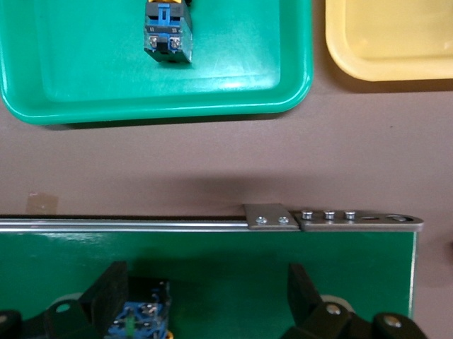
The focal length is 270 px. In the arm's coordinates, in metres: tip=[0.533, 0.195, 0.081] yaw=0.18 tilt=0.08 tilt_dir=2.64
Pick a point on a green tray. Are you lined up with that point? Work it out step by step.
Green tray: at (76, 65)
Spot straight below the gripper: (213, 259)
Error right in the image ≈ -0.126 m
Error up in the image ≈ 0.150 m
Image right, in the arm's axes = (cos(yaw), sin(yaw)) = (cos(0.18), sin(0.18)) = (0.984, 0.179)
Image up, in the arm's axes = (-sin(yaw), cos(yaw)) = (-0.179, 0.984)
Move = error right × image right + error up × image up = -0.126 × (0.984, 0.179) + 0.150 × (-0.179, 0.984) = (-0.151, 0.125) m
Goal = tip + move = (0.533, 0.195) + (-0.151, 0.125) = (0.382, 0.320) m
Length of the move = √((-0.151)² + 0.125²) = 0.196 m
Lined up (within 0.02 m)? 0.196 ≥ 0.02, so no
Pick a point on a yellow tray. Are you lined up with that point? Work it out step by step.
Yellow tray: at (383, 40)
Spot straight below the gripper: (213, 259)
Error right in the image ≈ 0.139 m
Error up in the image ≈ 0.162 m
Image right, in the arm's axes = (cos(yaw), sin(yaw)) = (cos(0.18), sin(0.18)) = (0.984, 0.179)
Image up, in the arm's axes = (-sin(yaw), cos(yaw)) = (-0.179, 0.984)
Move = error right × image right + error up × image up = 0.139 × (0.984, 0.179) + 0.162 × (-0.179, 0.984) = (0.108, 0.184) m
Goal = tip + move = (0.533, 0.195) + (0.108, 0.184) = (0.641, 0.379) m
Length of the move = √(0.108² + 0.184²) = 0.213 m
Lined up (within 0.02 m)? 0.213 ≥ 0.02, so no
